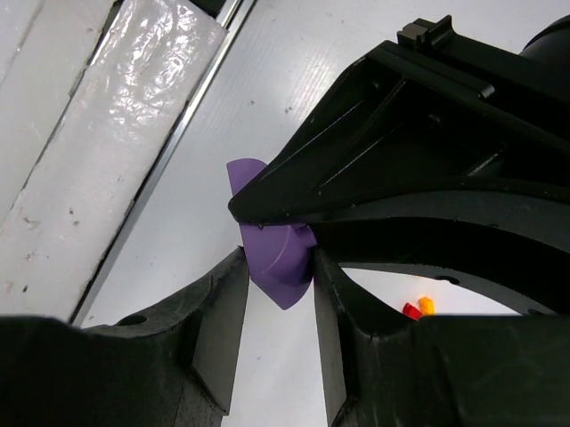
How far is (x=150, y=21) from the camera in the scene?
335 mm

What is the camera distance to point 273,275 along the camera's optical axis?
127 millimetres

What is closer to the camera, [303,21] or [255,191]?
[255,191]

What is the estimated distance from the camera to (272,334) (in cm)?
42.0

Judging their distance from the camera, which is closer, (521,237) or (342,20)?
(521,237)

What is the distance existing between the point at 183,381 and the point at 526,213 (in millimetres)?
87

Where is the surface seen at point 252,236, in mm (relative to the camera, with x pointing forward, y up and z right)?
(133, -9, -15)

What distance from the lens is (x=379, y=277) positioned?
45.0cm

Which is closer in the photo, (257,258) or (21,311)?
(257,258)

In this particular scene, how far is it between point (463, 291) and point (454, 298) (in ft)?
0.056

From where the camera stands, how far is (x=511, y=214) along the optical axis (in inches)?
3.51

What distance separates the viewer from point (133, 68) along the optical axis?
1.106 feet

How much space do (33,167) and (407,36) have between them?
354mm

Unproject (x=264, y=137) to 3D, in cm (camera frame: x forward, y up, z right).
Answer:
(38.6, 8.2, -3.0)

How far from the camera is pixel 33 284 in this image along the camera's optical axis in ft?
1.107

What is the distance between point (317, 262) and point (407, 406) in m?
0.085

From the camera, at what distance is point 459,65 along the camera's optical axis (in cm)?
11.7
